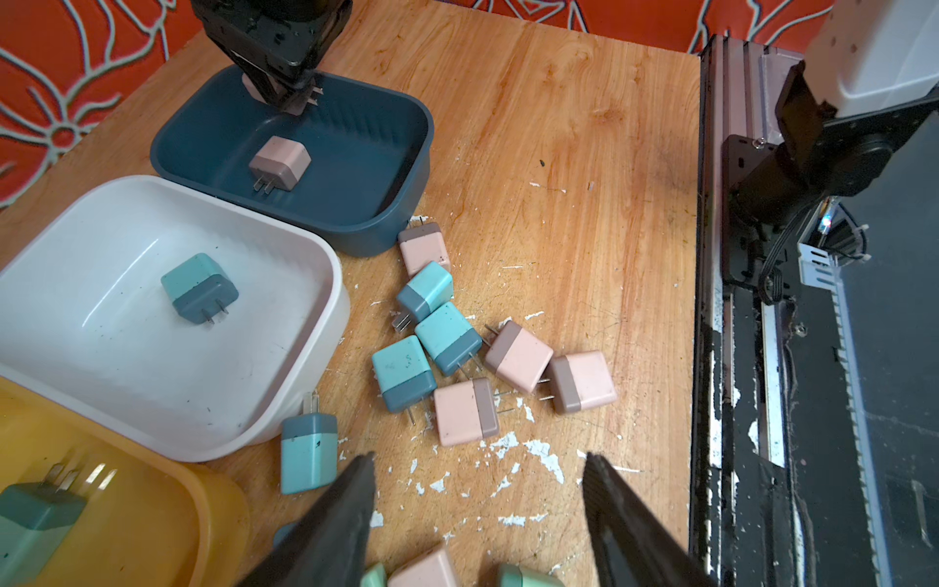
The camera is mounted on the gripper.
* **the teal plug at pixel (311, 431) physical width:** 1.5 inches
